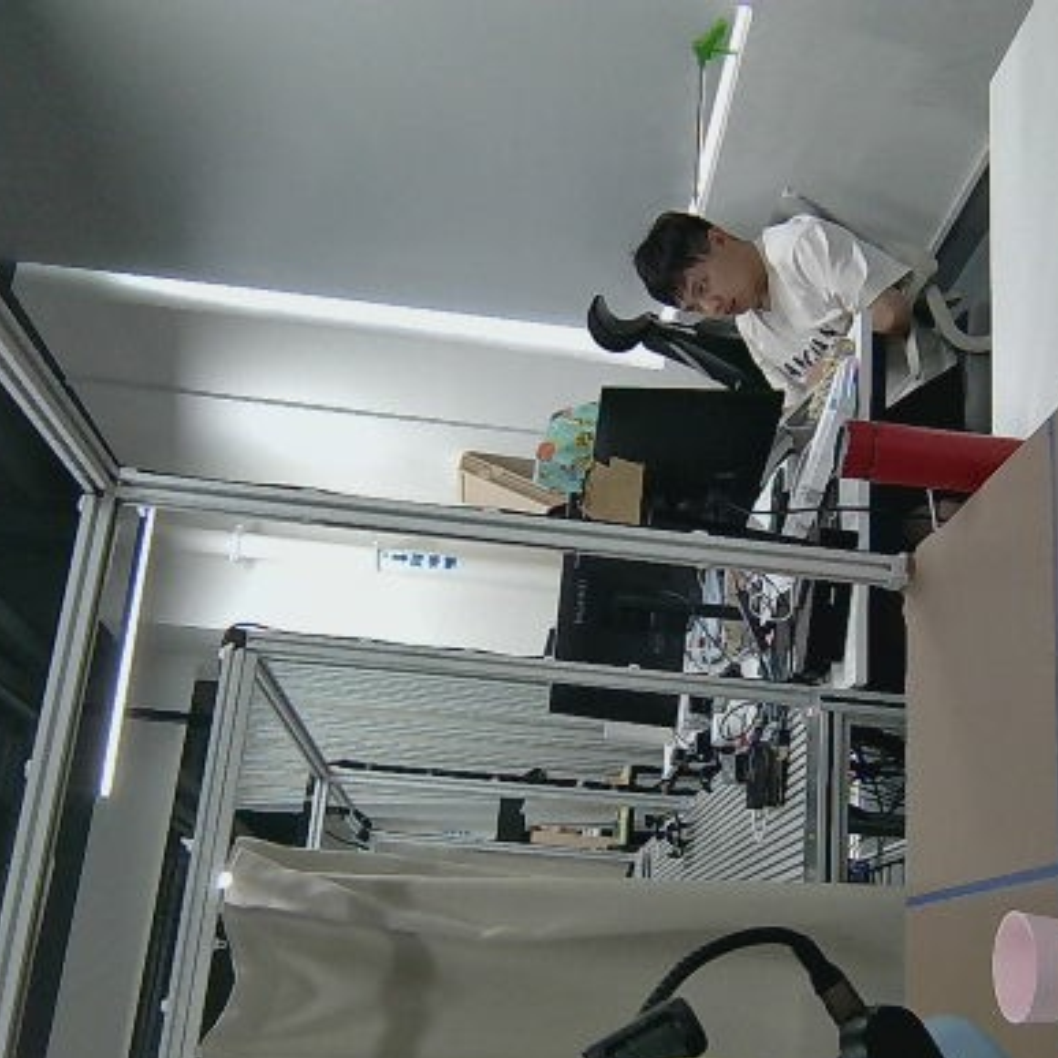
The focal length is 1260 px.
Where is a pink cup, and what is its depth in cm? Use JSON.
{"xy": [1029, 963], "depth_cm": 86.8}
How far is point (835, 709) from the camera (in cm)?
206.0
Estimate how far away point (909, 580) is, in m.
1.485
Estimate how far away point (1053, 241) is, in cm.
141.6
